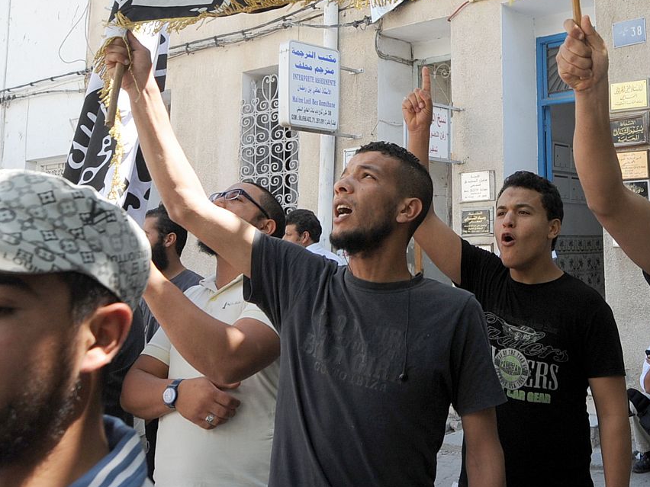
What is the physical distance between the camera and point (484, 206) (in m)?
9.27

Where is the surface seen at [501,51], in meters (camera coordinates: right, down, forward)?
(1.88, -2.05, 9.25)

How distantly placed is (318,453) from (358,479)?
141 millimetres

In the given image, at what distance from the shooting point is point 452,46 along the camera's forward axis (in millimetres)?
9698

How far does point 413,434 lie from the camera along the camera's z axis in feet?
8.18

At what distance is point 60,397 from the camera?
1.41 meters

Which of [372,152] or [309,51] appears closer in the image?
[372,152]

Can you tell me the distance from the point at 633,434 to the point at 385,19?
5.48 metres

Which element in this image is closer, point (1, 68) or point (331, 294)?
point (331, 294)

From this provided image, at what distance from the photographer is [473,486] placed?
2606 millimetres

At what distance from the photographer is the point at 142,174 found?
5.14 metres

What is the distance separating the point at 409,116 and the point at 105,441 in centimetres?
238

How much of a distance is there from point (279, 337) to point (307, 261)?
0.30 m

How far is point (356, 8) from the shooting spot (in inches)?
120

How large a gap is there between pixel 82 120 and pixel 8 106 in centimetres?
1014

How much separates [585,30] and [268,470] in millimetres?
1765

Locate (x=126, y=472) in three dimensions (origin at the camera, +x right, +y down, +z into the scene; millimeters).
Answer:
(-312, 361, 1406)

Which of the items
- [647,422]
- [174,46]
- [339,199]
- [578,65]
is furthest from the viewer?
[174,46]

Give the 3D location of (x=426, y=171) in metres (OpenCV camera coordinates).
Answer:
(0.37, -0.26, 3.16)

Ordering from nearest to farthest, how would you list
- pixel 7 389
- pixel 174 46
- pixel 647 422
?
pixel 7 389, pixel 647 422, pixel 174 46

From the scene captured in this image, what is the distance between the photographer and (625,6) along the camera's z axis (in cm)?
839

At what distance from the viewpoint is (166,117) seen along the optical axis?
292cm

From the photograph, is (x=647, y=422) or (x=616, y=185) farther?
(x=647, y=422)
